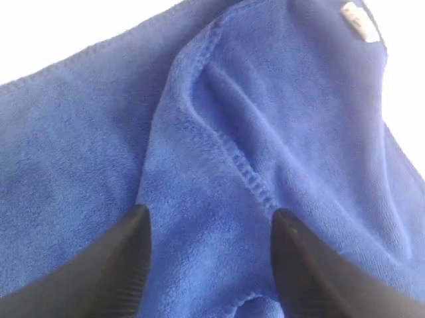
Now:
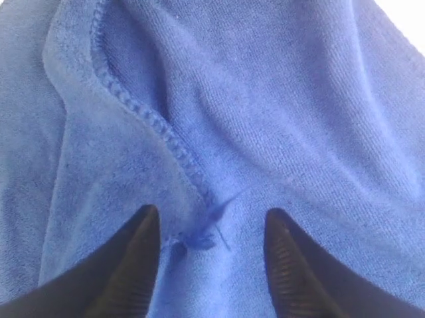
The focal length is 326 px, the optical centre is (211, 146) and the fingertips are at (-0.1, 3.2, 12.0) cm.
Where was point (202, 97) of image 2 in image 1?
[283, 174]
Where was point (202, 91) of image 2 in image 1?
[284, 169]
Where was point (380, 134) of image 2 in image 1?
[393, 215]
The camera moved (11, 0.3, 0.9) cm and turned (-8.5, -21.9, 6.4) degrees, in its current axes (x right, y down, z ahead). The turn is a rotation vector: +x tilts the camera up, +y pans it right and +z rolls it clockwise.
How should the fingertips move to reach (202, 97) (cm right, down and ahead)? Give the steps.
Match in image 1: (283, 174)
Lens distortion: small
With the camera's turn undone = (283, 174) rotated by (8.5, 21.9, -6.4) degrees = (434, 108)
Shift in x = 434 - 202 = 232 px
Pixels from centre = 434 - 211 = 223 px
Depth = (focal length * move right - pixels from centre * move ahead) / shift = (326 * 11 - 223 * 0.9) / 232 = (3586 - 200.7) / 232 = 3385.3 / 232 = 14.6 cm
Right of the camera = (x - centre x) * depth / focal length = (202 - 211) * 14.6 / 326 = -0.4 cm
Down from the camera = (y - centre y) * depth / focal length = (97 - 146) * 14.6 / 326 = -2.2 cm
From the fingertips = (right, down, depth) - fingertips = (-0.4, -2.2, 14.6) - (-0.1, 3.2, 12.0) = (-0.3, -5.4, 2.6) cm
Is that point where the fingertips would close? no
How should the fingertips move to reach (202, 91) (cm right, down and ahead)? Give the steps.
Match in image 1: (284, 169)
Lens distortion: small
With the camera's turn undone = (284, 169) rotated by (8.5, 21.9, -6.4) degrees = (435, 102)
Shift in x = 435 - 202 = 233 px
Pixels from centre = 435 - 211 = 224 px
Depth = (focal length * move right - pixels from centre * move ahead) / shift = (326 * 11 - 224 * 0.9) / 233 = (3586 - 201.6) / 233 = 3384.4 / 233 = 14.5 cm
Right of the camera = (x - centre x) * depth / focal length = (202 - 211) * 14.5 / 326 = -0.4 cm
Down from the camera = (y - centre y) * depth / focal length = (91 - 146) * 14.5 / 326 = -2.4 cm
From the fingertips = (right, down, depth) - fingertips = (-0.4, -2.4, 14.5) - (-0.1, 3.2, 12.0) = (-0.3, -5.6, 2.5) cm
Is that point where the fingertips would close? no
